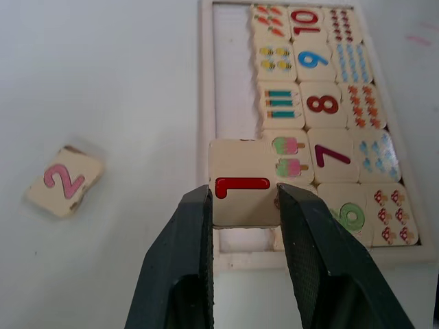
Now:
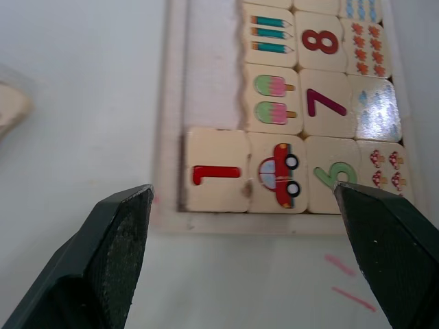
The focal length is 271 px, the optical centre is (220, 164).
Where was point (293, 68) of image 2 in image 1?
[302, 129]
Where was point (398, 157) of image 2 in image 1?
[399, 195]
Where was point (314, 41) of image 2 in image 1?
[317, 105]
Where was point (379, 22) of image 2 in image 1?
[371, 82]
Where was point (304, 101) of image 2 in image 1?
[314, 155]
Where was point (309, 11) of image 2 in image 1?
[311, 81]
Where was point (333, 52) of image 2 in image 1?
[334, 112]
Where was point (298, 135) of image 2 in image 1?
[310, 183]
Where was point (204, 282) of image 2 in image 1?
[245, 309]
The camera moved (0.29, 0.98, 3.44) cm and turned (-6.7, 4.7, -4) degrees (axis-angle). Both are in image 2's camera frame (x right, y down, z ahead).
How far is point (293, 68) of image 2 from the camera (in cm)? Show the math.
In image 1: (302, 129)
Lens distortion: small
Without the rotation = (302, 129) rotated by (6.7, -4.7, 4) degrees = (283, 102)
Shift in y = 102 − 68 = 34 px
Pixels from centre = 102 − 164 = -62 px
Depth = (focal length × move down − pixels from centre × move ahead) ÷ shift = (271 × 0.98 − (-62) × 3.44) ÷ 34 = (265.58 − (-213.28)) ÷ 34 = 478.86 ÷ 34 = 14.1 cm
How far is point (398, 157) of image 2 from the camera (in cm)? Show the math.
In image 1: (399, 195)
Lens distortion: small
Without the rotation = (399, 195) rotated by (6.7, -4.7, 4) degrees = (366, 173)
Shift in x = 366 − 398 = -32 px
Pixels from centre = 366 − 220 = 146 px
Depth = (focal length × move right − pixels from centre × move ahead) ÷ shift = (271 × 0.29 − 146 × 3.44) ÷ (-32) = (78.59 − 502.24) ÷ (-32) = -423.65 ÷ (-32) = 13.2 cm
